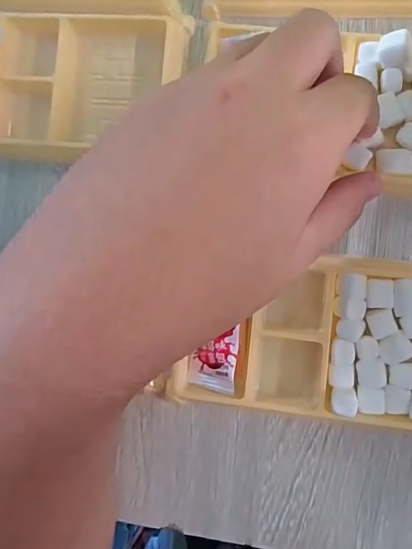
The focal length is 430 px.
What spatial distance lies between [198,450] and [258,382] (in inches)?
1.84

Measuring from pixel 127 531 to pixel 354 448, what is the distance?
50.1 centimetres

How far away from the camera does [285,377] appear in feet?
0.69

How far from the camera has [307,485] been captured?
0.21 m

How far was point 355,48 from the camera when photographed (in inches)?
7.42

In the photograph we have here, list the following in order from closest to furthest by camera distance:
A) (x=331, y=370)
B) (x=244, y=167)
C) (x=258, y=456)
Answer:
1. (x=244, y=167)
2. (x=331, y=370)
3. (x=258, y=456)

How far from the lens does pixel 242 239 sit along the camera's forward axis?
0.12 m

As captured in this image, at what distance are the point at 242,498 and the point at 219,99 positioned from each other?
186 mm

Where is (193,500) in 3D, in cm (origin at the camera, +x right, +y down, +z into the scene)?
(-0.4, 11.0, 22.5)

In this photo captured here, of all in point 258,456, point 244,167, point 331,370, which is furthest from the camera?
point 258,456

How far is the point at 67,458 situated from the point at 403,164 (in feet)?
0.57

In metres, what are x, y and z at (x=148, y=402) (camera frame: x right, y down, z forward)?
(-0.027, 0.063, 0.231)

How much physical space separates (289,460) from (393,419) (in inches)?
2.13

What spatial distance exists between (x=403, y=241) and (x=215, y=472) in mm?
145

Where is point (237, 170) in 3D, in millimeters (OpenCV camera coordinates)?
(10, -30, 120)

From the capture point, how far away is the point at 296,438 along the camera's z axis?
210mm

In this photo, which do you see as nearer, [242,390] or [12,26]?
[242,390]

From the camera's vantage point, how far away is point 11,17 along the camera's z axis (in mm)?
234

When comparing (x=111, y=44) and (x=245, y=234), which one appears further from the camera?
(x=111, y=44)

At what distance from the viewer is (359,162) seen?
0.621ft

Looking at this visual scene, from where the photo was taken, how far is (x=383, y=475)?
19.9 cm

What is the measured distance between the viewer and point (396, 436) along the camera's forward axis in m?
0.20

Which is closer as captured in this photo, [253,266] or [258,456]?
[253,266]
